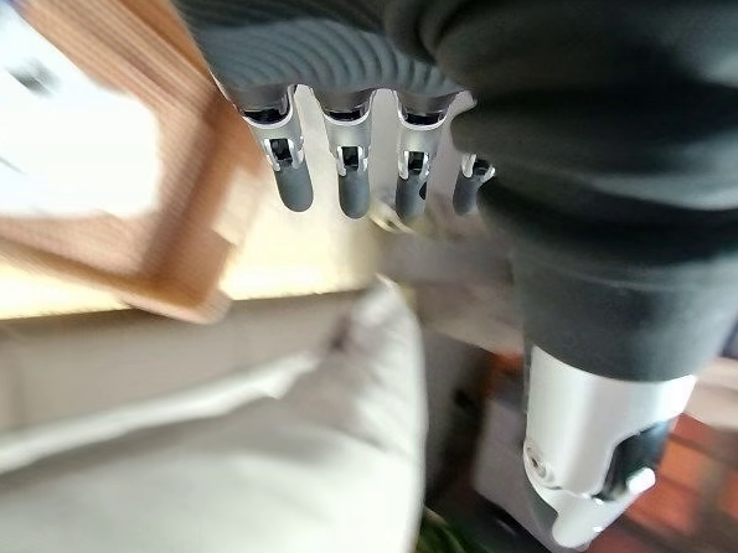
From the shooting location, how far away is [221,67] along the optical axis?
0.089m

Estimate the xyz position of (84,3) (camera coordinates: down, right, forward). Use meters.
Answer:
(-0.286, -0.297, 0.433)

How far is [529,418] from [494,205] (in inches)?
2.31

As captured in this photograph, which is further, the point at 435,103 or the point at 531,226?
the point at 435,103

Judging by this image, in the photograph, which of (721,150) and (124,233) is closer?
(721,150)

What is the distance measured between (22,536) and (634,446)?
380mm

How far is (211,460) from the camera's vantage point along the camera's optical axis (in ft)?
1.271

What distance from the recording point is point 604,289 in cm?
6.3

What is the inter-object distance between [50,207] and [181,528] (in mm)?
328

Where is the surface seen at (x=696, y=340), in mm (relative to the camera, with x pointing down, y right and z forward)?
(11, 56, 66)

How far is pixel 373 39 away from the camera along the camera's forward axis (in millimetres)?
75

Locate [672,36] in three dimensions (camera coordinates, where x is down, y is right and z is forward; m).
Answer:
(-0.025, 0.032, 0.042)

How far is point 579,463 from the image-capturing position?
9.4 cm

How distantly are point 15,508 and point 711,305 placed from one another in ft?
1.349

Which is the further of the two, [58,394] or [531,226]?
[58,394]

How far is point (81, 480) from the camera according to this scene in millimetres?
316

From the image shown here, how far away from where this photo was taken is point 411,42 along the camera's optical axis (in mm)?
66

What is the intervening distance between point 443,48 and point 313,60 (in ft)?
0.105

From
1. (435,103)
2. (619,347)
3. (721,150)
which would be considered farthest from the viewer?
(435,103)

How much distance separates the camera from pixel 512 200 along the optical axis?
69 mm

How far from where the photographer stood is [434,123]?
138mm

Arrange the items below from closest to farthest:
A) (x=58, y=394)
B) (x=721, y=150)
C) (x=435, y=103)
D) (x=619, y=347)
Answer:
(x=721, y=150)
(x=619, y=347)
(x=435, y=103)
(x=58, y=394)
